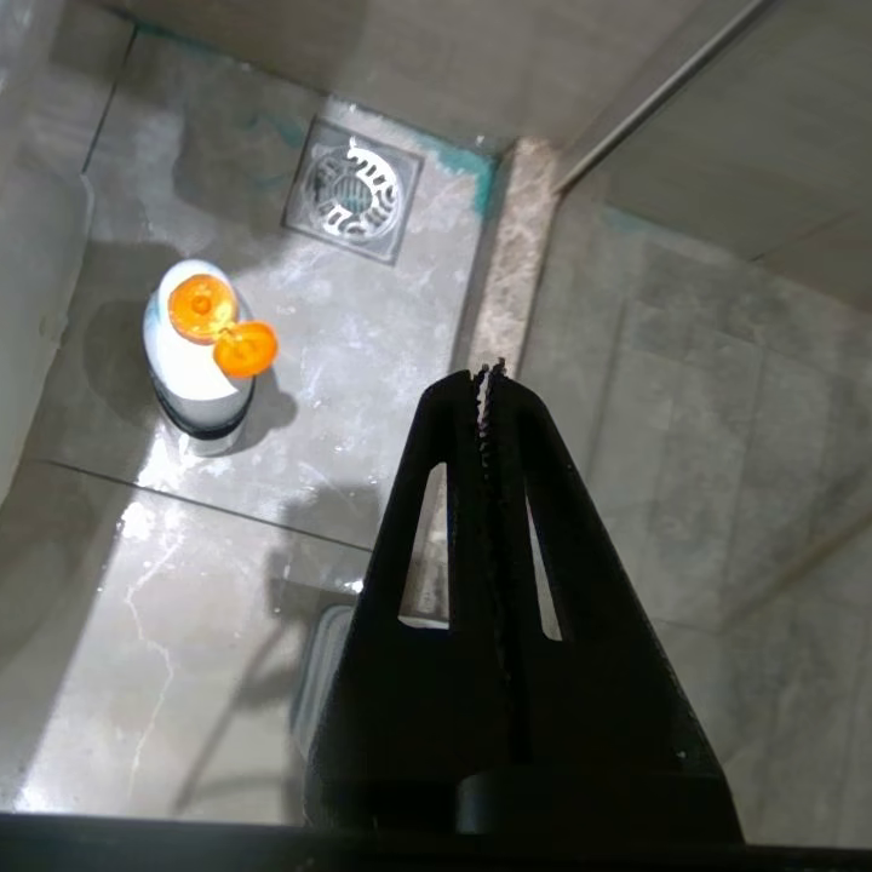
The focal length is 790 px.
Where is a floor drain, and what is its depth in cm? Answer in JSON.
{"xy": [350, 189], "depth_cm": 68.5}
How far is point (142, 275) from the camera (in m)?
0.63
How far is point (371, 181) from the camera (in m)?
0.69
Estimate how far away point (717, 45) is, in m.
0.45
